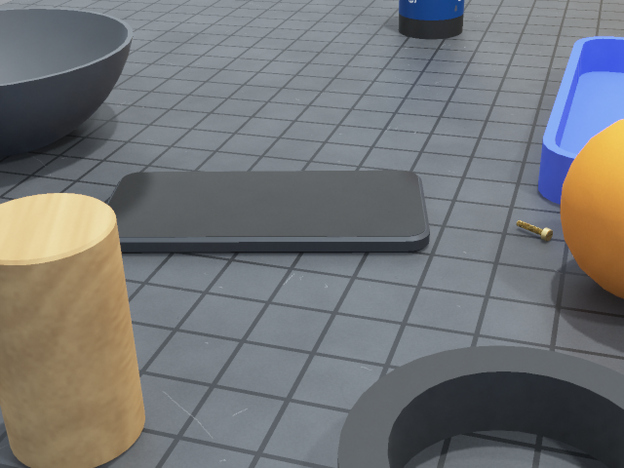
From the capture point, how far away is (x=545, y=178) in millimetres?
436

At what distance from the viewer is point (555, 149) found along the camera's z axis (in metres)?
0.43

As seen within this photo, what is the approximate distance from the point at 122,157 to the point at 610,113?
11.47 inches

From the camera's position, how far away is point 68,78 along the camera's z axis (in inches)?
18.19

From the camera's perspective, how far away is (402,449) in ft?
0.89

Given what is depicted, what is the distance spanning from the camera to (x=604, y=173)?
32.4cm

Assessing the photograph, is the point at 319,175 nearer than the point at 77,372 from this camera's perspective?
No

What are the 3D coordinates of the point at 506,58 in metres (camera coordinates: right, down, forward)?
(0.142, -0.128, 0.642)

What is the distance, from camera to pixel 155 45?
0.70m

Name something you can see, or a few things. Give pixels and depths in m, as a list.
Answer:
- cylinder [65, 333]: 0.253 m

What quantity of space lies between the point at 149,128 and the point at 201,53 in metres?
0.16

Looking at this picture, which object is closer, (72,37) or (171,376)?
(171,376)

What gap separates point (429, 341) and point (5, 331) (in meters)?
0.16

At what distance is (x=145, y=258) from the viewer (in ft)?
1.30

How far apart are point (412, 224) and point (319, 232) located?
43 millimetres

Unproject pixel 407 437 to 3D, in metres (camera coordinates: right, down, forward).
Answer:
(0.029, 0.063, 0.271)

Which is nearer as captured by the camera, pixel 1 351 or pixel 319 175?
pixel 1 351

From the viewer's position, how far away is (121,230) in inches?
15.85
